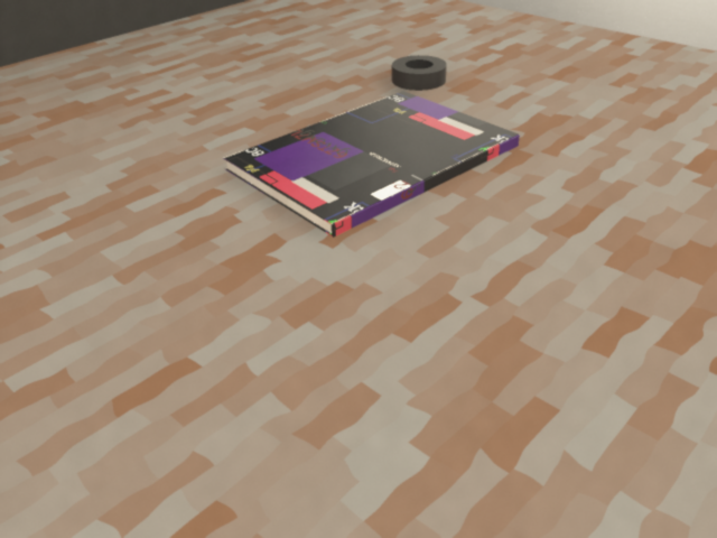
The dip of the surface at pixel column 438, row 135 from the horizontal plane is 0 deg.
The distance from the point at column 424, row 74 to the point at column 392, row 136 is 14.8 cm.
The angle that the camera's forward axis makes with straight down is 54 deg.
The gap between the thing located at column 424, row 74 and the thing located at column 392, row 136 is 3.3 cm.
